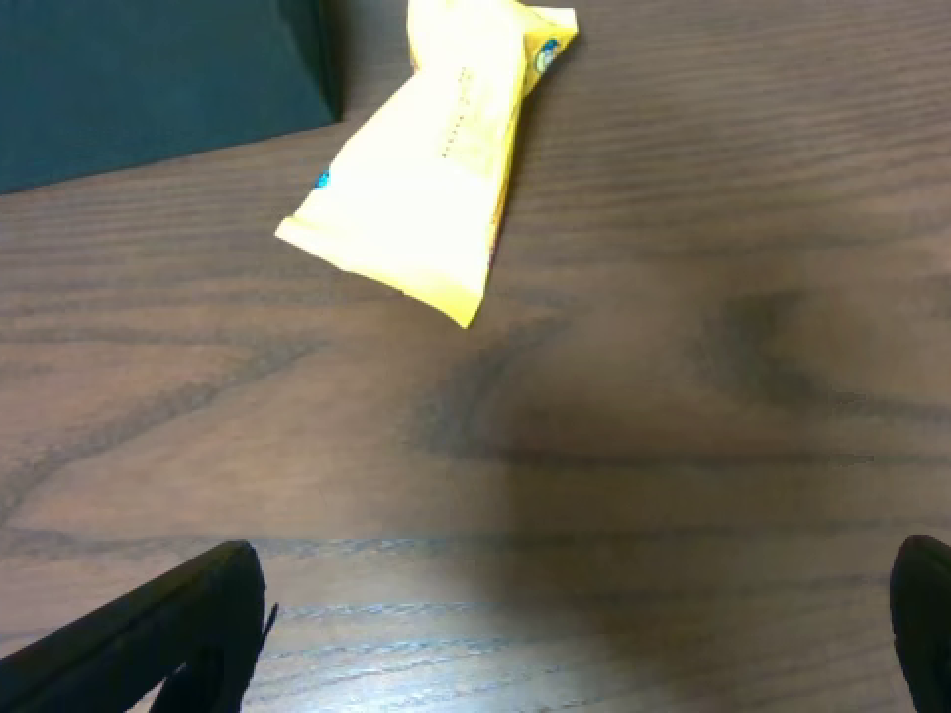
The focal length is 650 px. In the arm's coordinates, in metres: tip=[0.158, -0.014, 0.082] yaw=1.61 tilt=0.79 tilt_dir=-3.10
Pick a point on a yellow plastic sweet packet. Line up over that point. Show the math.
Yellow plastic sweet packet: pixel (399, 216)
Where the gripper would land: (569, 591)
Offset right in the image ≈ -0.055 m
Offset up in the image ≈ 0.111 m
Image right, in the arm's axes = (cos(yaw), sin(yaw)) = (cos(1.61), sin(1.61)) = (-0.039, 0.999)
Image up, in the arm's axes = (-sin(yaw), cos(yaw)) = (-0.999, -0.039)
Move = offset right · image right + offset up · image up = -0.055 · (-0.039, 0.999) + 0.111 · (-0.999, -0.039) = (-0.109, -0.059) m
Target = tip + move = (0.158, -0.014) + (-0.109, -0.059) = (0.049, -0.073) m
Length of the move = √((-0.109)² + (-0.059)²) = 0.124 m
Already lined up (within 0.02 m)? 0.124 ≥ 0.02, so no
